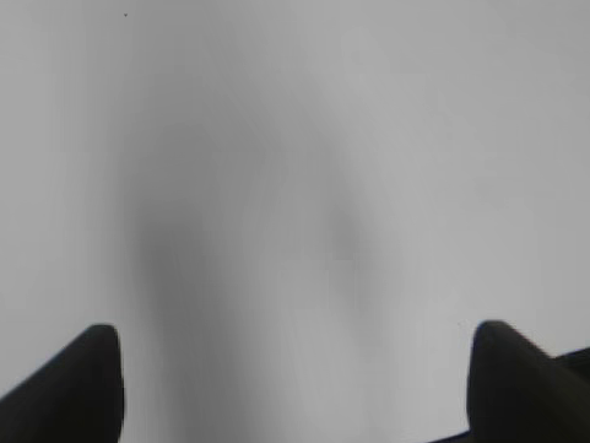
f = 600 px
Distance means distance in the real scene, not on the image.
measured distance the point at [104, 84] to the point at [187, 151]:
6 cm
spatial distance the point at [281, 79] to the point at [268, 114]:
2 cm
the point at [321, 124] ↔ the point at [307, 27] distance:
5 cm
